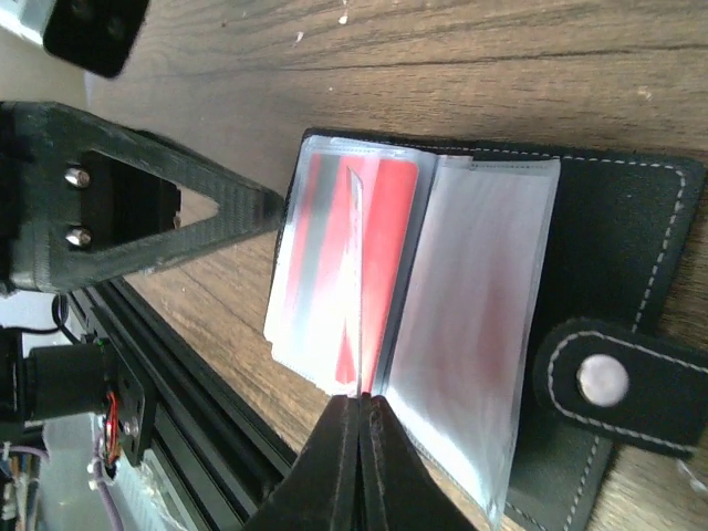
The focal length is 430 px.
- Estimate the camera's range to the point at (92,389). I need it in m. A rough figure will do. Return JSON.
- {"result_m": 0.37}
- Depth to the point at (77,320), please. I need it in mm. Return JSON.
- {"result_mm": 483}
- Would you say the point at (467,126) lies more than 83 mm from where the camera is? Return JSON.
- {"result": true}
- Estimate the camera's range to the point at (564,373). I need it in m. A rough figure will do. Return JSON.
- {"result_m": 0.09}
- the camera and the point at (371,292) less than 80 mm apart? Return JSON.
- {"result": false}
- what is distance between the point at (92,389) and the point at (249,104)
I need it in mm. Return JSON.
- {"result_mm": 285}
